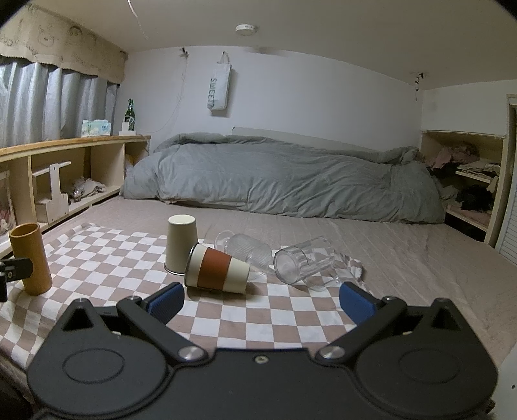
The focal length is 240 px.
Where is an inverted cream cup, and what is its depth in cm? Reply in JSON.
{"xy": [180, 246], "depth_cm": 44.6}
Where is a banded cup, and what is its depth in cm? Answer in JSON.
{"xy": [218, 270], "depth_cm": 39.2}
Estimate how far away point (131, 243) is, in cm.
53.8
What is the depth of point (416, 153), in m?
1.439
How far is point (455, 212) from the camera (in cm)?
119.2
